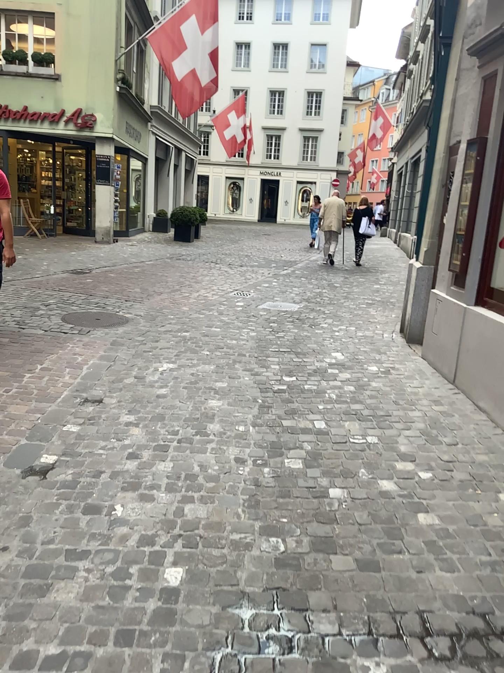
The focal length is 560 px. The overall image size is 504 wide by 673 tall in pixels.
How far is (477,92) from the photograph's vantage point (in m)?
4.30

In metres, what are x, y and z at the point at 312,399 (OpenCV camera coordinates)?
(0.44, 0.50, 3.98)

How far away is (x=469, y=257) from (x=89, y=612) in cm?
361

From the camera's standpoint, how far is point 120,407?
12.1ft

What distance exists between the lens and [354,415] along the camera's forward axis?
12.2 ft

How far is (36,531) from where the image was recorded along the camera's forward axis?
91.1 inches

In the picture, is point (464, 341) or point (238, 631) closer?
point (238, 631)

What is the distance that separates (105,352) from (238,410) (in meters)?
1.62

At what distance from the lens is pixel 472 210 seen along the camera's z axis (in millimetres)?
4281

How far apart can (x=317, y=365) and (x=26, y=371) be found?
2.33 meters

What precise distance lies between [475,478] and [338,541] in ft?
3.28

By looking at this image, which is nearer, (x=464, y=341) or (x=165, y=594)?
(x=165, y=594)

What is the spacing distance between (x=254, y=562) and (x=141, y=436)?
131cm

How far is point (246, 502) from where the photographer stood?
2621 mm

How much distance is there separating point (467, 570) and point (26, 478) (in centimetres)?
204

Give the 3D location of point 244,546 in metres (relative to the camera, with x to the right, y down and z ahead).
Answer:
(-0.03, 0.89, 2.28)

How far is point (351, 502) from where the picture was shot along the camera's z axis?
2.65m

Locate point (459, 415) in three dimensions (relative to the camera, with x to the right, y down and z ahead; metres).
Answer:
(1.42, 0.59, 3.80)

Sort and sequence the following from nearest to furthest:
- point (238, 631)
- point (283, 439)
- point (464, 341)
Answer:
1. point (238, 631)
2. point (283, 439)
3. point (464, 341)

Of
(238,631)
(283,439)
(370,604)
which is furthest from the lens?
(283,439)

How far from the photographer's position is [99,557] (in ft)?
7.09

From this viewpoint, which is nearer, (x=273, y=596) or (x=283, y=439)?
(x=273, y=596)

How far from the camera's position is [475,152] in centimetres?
427
